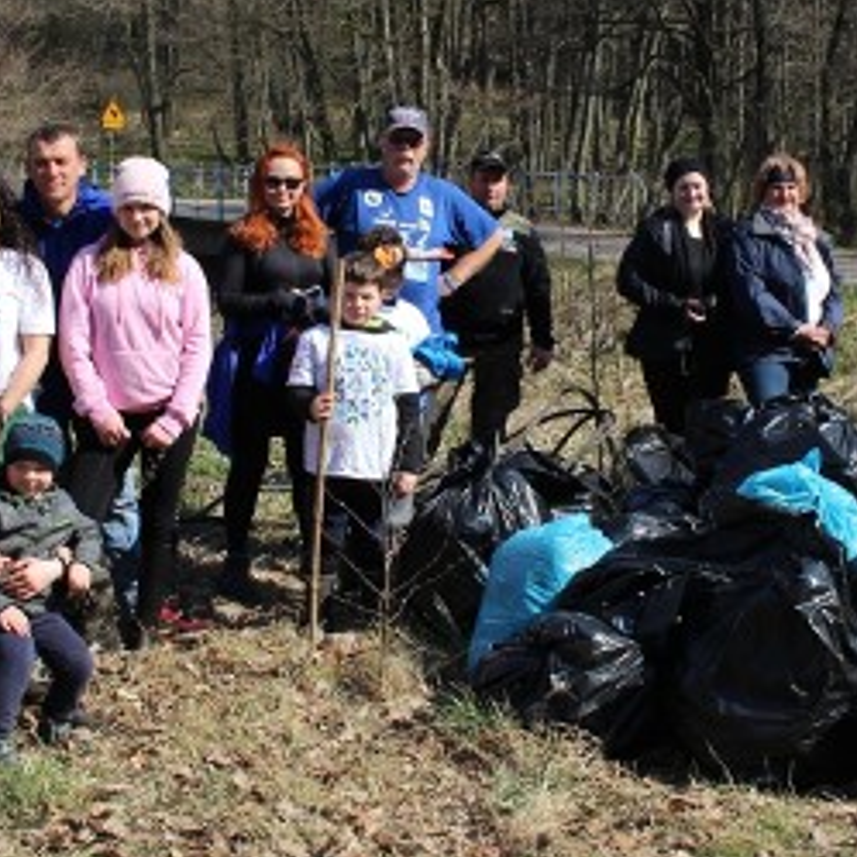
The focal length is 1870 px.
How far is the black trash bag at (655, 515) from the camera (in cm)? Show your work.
Opposite edges: (598, 521), (699, 505)
Physical span ≈ 35.5 cm
Span in pixels = √((699 − 598)² + (521 − 505)²) = 102 px
Depth = focal length × physical span / span in pixels = 1870 × 35.5 / 102 = 650.8 cm
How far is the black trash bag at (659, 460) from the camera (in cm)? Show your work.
Opposite edges: (620, 459), (692, 459)
Physical span ≈ 27.6 cm
Span in pixels = 692 − 620 = 72 px
Depth = focal length × physical span / span in pixels = 1870 × 27.6 / 72 = 716.8 cm
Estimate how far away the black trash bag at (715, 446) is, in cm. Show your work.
Opposite edges: (728, 398), (699, 483)
Physical span ≈ 33.0 cm
Span in pixels = √((728 − 699)² + (483 − 398)²) = 90 px
Depth = focal length × physical span / span in pixels = 1870 × 33.0 / 90 = 685.7 cm
